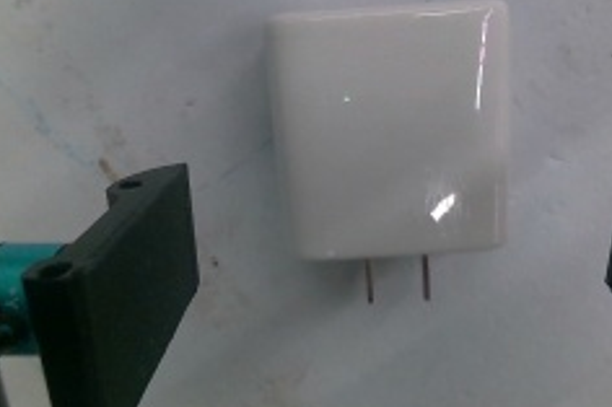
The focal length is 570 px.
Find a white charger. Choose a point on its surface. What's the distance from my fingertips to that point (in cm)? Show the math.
Where the fingertips would meet: pixel (400, 229), depth ≈ 11.4 cm
White charger: pixel (387, 76), depth ≈ 11.3 cm
Forward = object depth - fingertip depth = 11.3 - 11.4 = -0.1 cm
Right of the fingertips ≈ -0.3 cm
Down from the fingertips ≈ -3.1 cm
Distance = √(forward² + right² + down²) = √((-0.1)² + (-0.3)² + (-3.1)²) = 3.1 cm
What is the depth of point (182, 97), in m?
0.130
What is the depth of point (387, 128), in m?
0.116
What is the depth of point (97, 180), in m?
0.136
